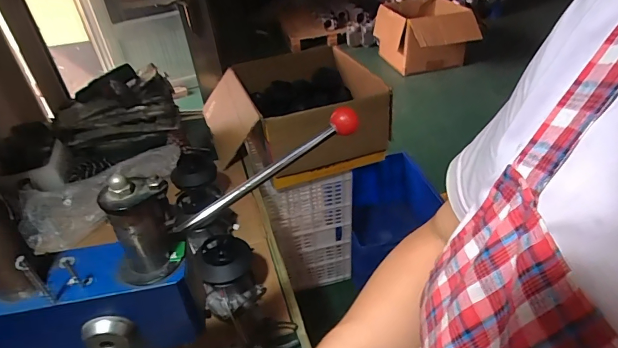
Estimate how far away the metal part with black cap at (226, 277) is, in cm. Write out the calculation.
Edge pixels: (230, 234), (230, 320)
Physical span ≈ 16.1 cm
Span in the image = 320 - 234 = 86 px
Focal length ≈ 400 px
Depth = focal length · physical span / span in the image = 400 · 16.1 / 86 = 74.9 cm
